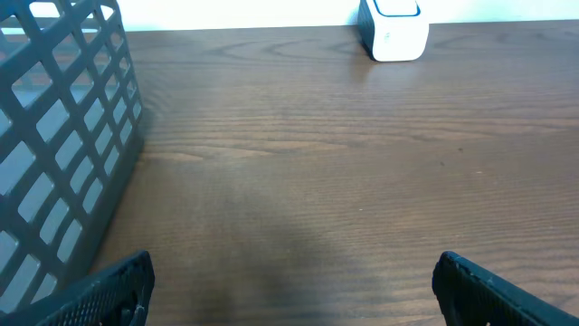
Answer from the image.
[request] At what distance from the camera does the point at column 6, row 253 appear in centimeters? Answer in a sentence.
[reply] From the lens, the point at column 6, row 253 is about 14.5 centimeters away.
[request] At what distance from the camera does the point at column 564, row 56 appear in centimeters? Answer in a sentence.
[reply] From the lens, the point at column 564, row 56 is about 50.2 centimeters away.
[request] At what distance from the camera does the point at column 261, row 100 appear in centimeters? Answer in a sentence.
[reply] From the lens, the point at column 261, row 100 is about 38.6 centimeters away.
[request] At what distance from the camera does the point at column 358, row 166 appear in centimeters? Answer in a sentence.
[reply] From the lens, the point at column 358, row 166 is about 30.9 centimeters away.
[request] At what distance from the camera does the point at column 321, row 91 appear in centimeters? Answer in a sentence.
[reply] From the lens, the point at column 321, row 91 is about 40.4 centimeters away.
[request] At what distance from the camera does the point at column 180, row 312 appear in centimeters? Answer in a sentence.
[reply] From the lens, the point at column 180, row 312 is about 20.5 centimeters away.
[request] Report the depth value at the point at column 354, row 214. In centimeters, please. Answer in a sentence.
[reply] The picture puts the point at column 354, row 214 at a depth of 26.8 centimeters.
